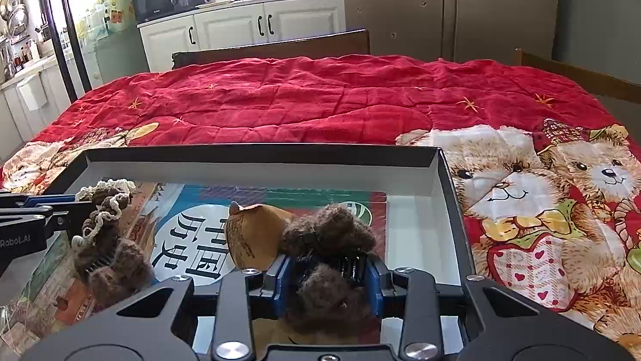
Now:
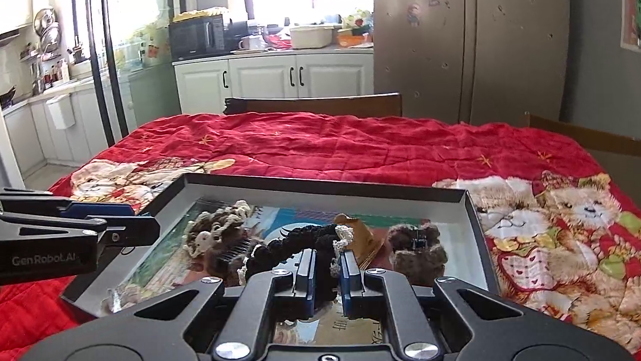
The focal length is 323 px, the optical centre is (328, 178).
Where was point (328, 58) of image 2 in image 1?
[297, 3]
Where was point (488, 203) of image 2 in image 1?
[473, 163]
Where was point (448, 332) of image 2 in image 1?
on the gripper
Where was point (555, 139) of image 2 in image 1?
[555, 80]
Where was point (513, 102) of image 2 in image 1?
[500, 43]
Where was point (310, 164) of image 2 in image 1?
[241, 120]
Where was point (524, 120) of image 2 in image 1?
[515, 59]
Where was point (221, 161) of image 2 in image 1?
[144, 126]
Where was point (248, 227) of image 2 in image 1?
[144, 215]
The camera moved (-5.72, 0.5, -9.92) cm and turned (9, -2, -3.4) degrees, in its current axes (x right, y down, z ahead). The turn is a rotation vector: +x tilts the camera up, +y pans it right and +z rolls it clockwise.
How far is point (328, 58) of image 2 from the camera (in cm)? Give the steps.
Same point in image 1: (297, 3)
Lens distortion: too large to triangulate
Depth by eye ≈ 172.9 cm
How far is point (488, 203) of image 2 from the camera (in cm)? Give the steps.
Same point in image 1: (473, 163)
Lens distortion: too large to triangulate
Depth by eye ≈ 34.4 cm
